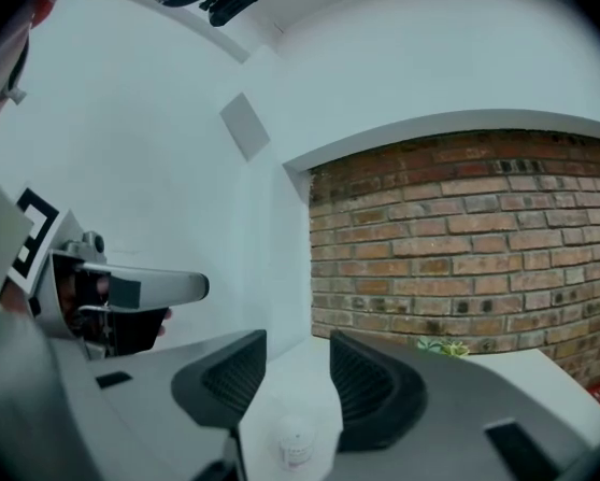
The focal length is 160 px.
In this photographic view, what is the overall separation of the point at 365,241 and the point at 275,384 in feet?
1.612

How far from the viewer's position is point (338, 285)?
0.555m

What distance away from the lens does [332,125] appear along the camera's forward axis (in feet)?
1.555

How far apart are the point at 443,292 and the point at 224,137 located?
0.924 meters

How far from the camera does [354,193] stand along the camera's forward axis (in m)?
0.571

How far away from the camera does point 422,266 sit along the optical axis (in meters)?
0.413

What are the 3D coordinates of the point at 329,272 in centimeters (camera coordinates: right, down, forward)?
(10.9, 11.8, 58.1)

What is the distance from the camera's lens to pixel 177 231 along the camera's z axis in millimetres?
400

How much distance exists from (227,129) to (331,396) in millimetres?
926

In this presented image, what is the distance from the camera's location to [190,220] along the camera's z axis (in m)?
0.435

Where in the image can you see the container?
(296, 446)

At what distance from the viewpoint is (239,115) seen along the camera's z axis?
1.694ft

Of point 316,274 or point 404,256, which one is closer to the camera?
point 404,256

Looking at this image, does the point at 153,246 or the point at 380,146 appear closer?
the point at 153,246

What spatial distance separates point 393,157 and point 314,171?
12.65 inches

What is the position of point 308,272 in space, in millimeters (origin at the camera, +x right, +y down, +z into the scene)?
(32, 126, 622)

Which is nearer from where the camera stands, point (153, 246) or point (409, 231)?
point (153, 246)

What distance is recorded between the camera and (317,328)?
57.0 centimetres
